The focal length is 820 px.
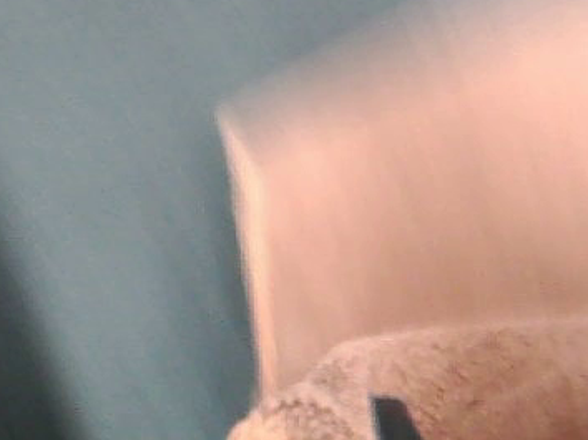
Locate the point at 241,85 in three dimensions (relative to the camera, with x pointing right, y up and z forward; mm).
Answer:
(-19, 50, 306)

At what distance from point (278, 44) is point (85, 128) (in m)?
0.08

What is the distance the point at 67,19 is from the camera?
0.32m

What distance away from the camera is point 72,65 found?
0.32 meters

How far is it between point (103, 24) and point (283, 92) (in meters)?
0.07

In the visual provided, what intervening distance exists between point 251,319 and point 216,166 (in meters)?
0.06

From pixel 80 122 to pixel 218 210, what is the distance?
62mm

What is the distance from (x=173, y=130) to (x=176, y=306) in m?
0.07

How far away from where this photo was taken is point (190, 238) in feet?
0.96

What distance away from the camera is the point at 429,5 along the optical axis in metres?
0.30

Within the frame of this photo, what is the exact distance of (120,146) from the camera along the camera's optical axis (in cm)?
30.5

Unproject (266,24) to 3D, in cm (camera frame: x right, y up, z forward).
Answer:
(-1.0, 7.3, 31.1)

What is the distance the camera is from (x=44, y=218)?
0.30 m

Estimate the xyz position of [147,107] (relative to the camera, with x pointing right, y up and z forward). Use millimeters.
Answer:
(-54, 41, 308)

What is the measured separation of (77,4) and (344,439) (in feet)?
0.86

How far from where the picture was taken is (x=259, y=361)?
0.28 meters

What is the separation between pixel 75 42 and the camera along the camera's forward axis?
1.041ft

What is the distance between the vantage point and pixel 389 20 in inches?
12.02
